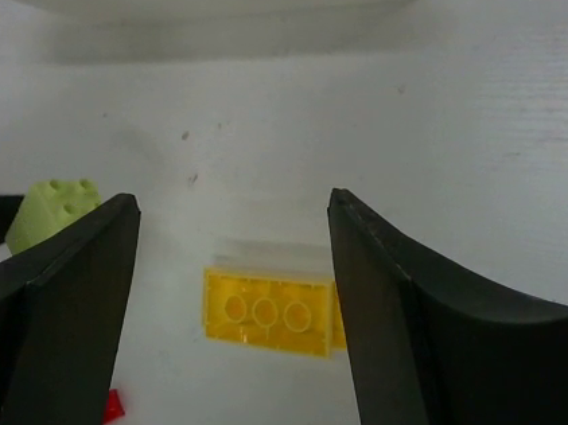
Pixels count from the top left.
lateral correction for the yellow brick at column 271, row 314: Right 1.4 centimetres.
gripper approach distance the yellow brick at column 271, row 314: 0.9 centimetres.
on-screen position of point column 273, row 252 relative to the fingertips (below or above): Below.
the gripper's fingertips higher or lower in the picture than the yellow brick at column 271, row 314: Higher.
